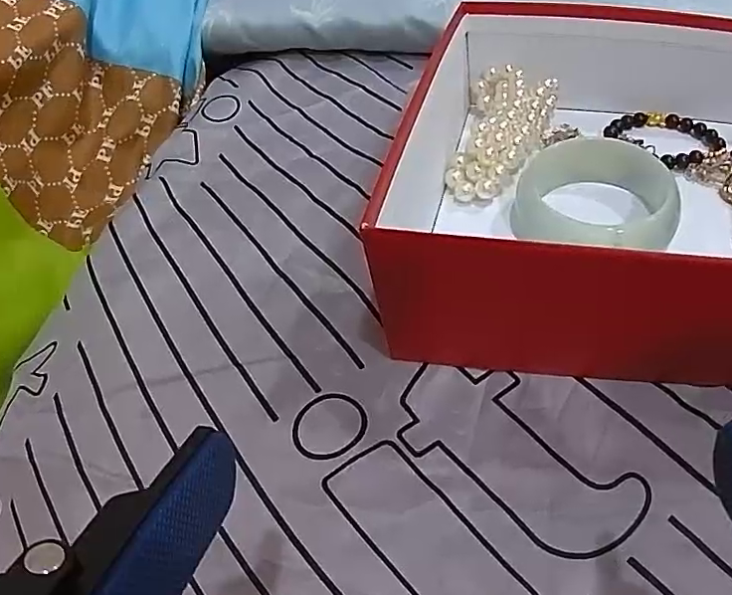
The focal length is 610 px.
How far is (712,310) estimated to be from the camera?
6.45 inches

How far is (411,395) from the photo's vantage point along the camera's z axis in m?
0.22

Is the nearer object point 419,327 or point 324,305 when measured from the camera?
point 419,327

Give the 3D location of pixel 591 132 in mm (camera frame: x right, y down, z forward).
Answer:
(118, -87, 300)

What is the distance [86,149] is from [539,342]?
34.8 centimetres

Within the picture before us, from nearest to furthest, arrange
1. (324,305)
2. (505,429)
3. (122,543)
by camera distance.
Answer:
(122,543) → (505,429) → (324,305)

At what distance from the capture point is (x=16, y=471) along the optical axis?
21.2 centimetres

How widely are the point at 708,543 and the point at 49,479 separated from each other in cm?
23.4

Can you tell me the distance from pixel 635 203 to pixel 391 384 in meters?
0.14

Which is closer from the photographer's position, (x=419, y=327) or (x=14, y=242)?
(x=419, y=327)

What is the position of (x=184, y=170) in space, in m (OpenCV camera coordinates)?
(-0.104, -0.069, 0.332)

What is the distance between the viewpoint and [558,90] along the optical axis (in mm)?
309

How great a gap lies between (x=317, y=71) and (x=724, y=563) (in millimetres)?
356

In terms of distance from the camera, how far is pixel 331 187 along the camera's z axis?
0.30 metres

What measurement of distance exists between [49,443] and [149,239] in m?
0.12

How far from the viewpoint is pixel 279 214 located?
0.29 meters

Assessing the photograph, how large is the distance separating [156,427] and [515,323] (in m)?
0.14

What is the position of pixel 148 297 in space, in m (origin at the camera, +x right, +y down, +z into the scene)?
(-0.099, 0.001, 0.265)

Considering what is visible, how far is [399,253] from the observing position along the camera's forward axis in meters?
0.18

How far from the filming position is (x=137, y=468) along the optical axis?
8.26 inches

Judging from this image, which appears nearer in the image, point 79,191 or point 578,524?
point 578,524

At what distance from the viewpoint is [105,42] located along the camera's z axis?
0.39m

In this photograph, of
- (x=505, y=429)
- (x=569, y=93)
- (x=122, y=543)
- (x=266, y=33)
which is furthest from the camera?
(x=266, y=33)
